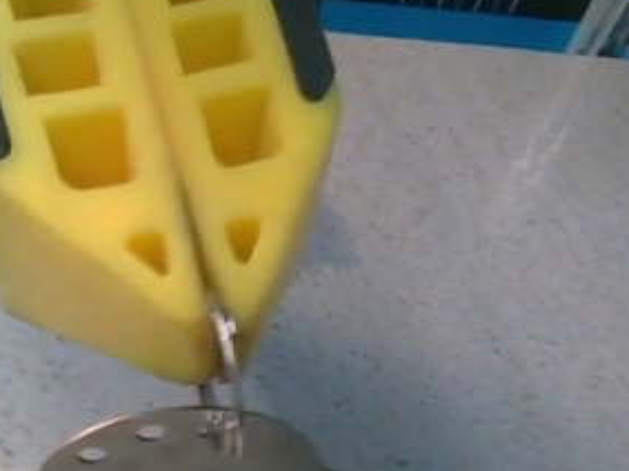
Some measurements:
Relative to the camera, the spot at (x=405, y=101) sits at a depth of 659 mm.
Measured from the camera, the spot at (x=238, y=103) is 116 mm away.
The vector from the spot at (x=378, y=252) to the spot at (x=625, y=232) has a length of 191 mm.
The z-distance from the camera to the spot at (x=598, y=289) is 554 mm.
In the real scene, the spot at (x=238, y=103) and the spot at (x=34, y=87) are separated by 27 mm, point to point.
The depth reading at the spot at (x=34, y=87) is 111 mm.
